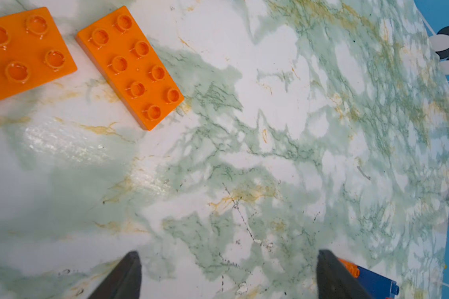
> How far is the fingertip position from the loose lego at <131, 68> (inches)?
4.4 inches
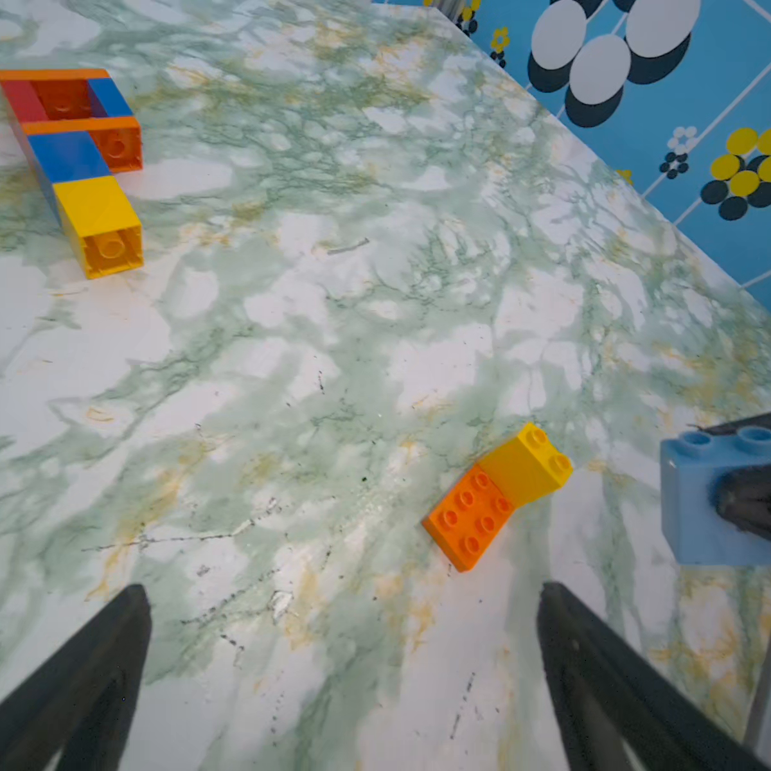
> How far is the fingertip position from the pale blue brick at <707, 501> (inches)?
5.3 inches
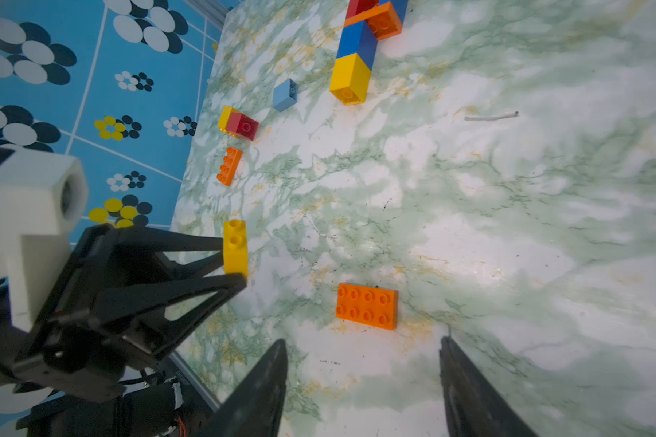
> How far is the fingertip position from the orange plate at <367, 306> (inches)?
5.4 inches
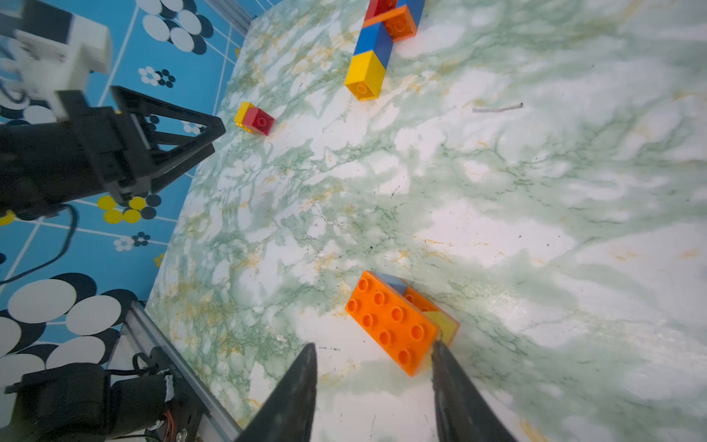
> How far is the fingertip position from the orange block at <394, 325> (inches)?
2.7 inches
